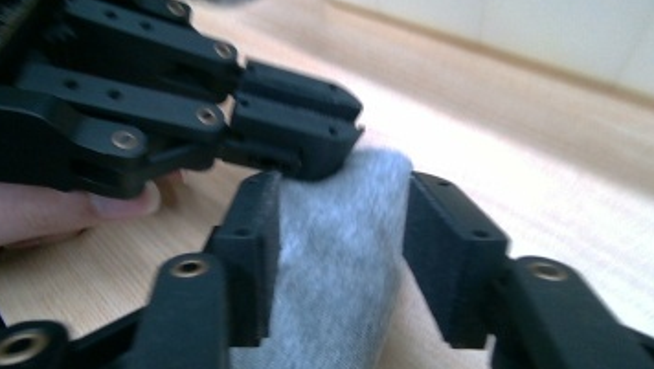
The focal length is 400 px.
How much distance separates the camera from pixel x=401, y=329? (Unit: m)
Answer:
Roughly 0.126 m.
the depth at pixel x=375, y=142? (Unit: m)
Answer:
Roughly 0.172 m from the viewpoint.
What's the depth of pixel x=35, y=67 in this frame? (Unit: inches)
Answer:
Close to 3.9 in.
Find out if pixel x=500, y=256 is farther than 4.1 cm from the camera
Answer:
Yes.
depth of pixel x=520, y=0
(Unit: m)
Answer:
That's 0.160 m.
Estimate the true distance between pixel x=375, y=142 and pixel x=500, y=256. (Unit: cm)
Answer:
My estimate is 10.7 cm.
